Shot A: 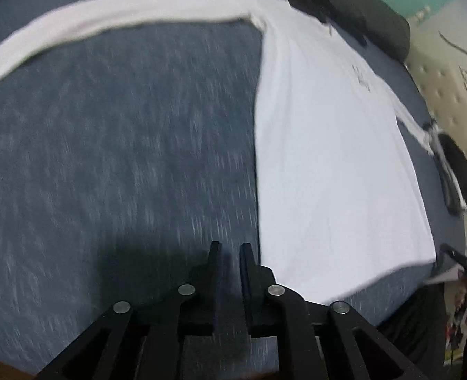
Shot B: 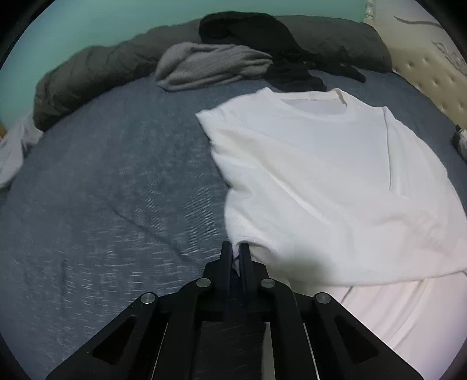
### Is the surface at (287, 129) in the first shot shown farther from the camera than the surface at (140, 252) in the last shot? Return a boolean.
True

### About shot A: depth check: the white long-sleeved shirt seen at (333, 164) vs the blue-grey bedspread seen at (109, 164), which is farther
The white long-sleeved shirt

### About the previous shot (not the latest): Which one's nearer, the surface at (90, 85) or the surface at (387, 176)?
The surface at (90, 85)

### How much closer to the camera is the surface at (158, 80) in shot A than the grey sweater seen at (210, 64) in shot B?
129 millimetres

